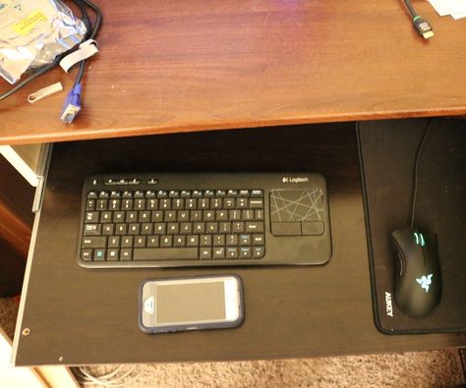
depth at the black keyboard at (204, 220)	101.1 centimeters
Euclidean the black phone case at (191, 325)–the keyboard key at (165, 253)	10.6 centimeters
3D dist the black gaming mouse at (416, 271) to the black keyboard at (204, 220)	29.8 centimeters
